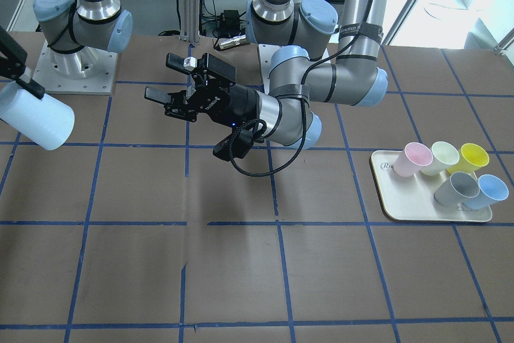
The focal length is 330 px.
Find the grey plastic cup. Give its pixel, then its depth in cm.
(455, 190), 86.2 cm
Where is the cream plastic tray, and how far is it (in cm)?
(411, 197), 91.3 cm
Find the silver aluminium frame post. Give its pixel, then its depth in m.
(190, 16), 1.111 m
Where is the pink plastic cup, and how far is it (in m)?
(414, 156), 0.933 m
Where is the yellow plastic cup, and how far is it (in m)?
(472, 156), 0.932 m
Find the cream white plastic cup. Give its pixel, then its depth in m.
(444, 155), 0.929 m
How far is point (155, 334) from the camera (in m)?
0.720
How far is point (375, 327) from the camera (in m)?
0.748
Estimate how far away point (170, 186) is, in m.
0.904
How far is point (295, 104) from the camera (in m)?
0.605
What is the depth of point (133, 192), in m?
0.893
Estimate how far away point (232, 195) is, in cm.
90.0
